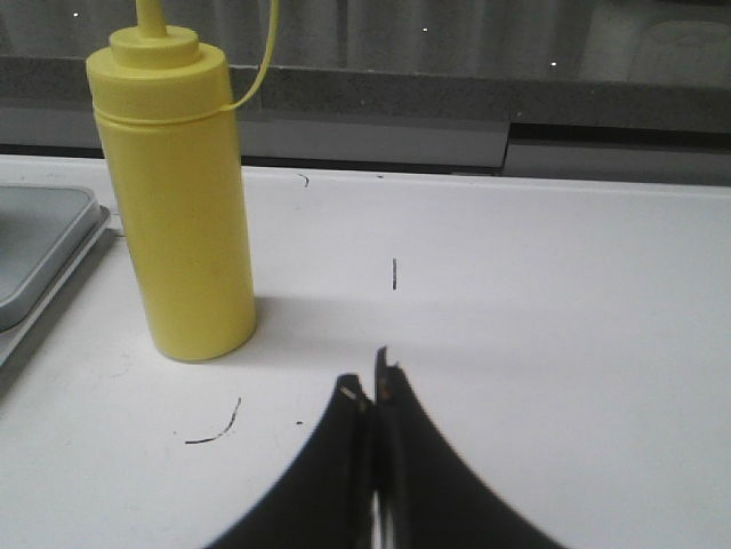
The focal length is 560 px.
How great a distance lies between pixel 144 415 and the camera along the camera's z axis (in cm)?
29.1

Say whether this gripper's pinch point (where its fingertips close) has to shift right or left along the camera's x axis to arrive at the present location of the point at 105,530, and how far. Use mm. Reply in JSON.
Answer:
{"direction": "left", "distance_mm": 114}

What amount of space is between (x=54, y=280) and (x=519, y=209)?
0.346 metres

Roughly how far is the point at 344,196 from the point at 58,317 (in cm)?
23.8

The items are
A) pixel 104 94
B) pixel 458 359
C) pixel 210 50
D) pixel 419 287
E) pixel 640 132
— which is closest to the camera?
pixel 104 94

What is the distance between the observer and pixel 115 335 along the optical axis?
1.116ft

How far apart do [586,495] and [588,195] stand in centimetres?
30.3

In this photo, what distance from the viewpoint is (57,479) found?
0.261 m

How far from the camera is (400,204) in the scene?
0.478m

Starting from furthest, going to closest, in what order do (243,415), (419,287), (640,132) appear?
(640,132)
(419,287)
(243,415)

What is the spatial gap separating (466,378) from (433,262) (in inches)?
4.51

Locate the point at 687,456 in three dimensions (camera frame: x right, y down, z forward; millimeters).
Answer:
(153, 94, 273)

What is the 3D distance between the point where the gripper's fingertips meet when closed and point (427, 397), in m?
0.191

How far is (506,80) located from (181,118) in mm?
309

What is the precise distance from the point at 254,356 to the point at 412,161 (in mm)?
276

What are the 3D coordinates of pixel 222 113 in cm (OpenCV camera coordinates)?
(-6.8, -6.9, 26.0)

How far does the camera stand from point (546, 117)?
1.593 feet

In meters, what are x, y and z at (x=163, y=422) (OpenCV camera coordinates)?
(-0.105, 0.082, 0.288)

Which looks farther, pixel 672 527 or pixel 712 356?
pixel 712 356

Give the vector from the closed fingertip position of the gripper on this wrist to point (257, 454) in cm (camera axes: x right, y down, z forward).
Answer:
(-5.5, 6.1, 15.4)

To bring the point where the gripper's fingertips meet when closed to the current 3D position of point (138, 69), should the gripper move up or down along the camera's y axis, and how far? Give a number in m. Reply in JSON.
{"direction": "up", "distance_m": 0.114}

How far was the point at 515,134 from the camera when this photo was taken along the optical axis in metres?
0.508

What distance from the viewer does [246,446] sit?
0.276 metres

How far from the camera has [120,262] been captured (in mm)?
405

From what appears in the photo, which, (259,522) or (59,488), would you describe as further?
(59,488)

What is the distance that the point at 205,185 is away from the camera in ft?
0.893

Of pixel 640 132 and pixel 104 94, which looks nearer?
pixel 104 94
